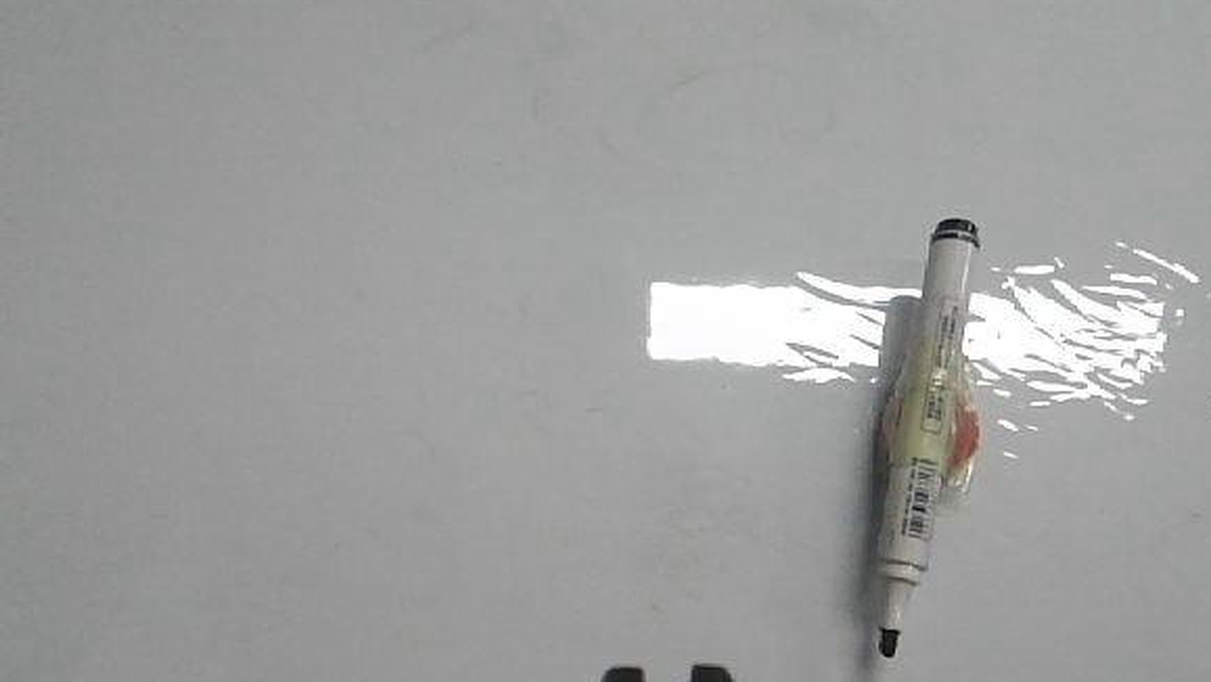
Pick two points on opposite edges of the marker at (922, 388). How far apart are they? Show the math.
Physical size ≈ 13.6 cm
Edge pixels: (888, 656), (945, 220)
Size in pixels = sqrt((945 - 888)^2 + (656 - 220)^2) = 440 px
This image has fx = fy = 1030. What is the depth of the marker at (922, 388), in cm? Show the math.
Depth = focal length * physical size / size in pixels = 1030 * 13.6 / 440 = 31.8 cm
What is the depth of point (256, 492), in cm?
30.1
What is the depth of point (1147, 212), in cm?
37.0
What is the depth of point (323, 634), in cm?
28.9
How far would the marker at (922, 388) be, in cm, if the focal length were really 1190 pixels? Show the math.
Depth = focal length * physical size / size in pixels = 1190 * 13.6 / 440 = 36.8 cm
